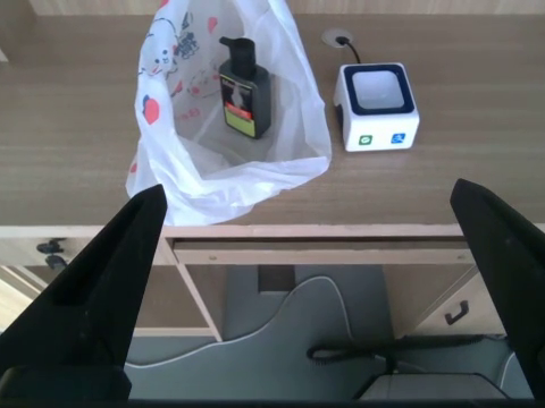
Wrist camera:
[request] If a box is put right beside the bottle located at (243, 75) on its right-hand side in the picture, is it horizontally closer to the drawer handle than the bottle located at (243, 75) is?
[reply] Yes
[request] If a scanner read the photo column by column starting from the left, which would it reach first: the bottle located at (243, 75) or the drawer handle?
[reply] The bottle
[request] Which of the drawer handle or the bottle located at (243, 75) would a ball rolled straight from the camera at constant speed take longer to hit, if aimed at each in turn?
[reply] The drawer handle
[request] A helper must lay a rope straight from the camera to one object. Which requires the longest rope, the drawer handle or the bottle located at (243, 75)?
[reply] The drawer handle
